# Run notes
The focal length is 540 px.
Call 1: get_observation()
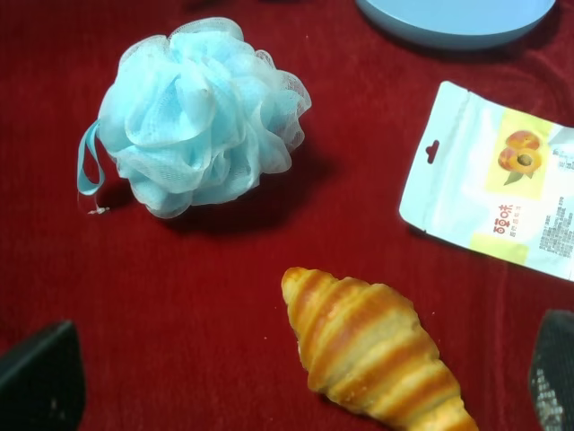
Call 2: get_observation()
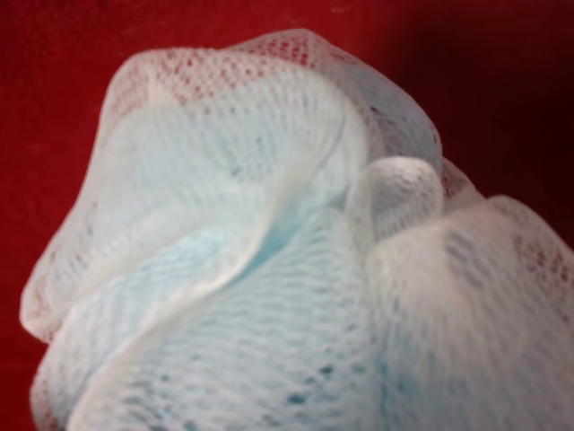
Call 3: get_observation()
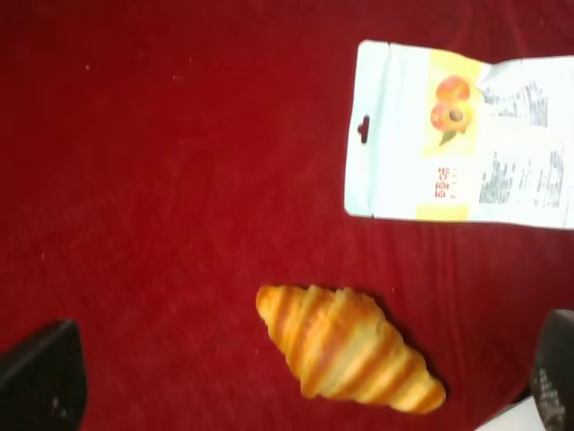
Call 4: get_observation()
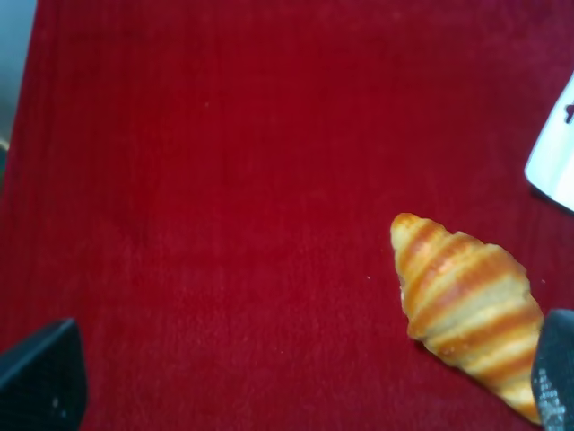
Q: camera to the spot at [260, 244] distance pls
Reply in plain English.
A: Maybe 394mm.
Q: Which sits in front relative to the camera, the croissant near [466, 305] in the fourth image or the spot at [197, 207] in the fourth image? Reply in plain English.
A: The nearer one is the croissant near [466, 305] in the fourth image.
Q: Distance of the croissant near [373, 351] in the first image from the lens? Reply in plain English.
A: About 320mm from the camera.
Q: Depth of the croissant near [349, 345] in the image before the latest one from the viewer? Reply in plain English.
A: Looks like 380mm.
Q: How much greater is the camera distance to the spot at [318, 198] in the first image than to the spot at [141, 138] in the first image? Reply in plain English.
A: The spot at [318, 198] in the first image is farther by 81mm.
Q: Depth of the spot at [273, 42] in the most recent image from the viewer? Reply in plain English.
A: 465mm from the camera.
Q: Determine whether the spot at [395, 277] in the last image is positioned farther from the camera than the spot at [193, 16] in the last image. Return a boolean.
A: False
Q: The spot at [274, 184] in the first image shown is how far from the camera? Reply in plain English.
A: Its depth is about 439mm.
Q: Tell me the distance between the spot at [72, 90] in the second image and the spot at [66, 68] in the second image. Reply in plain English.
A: 8mm
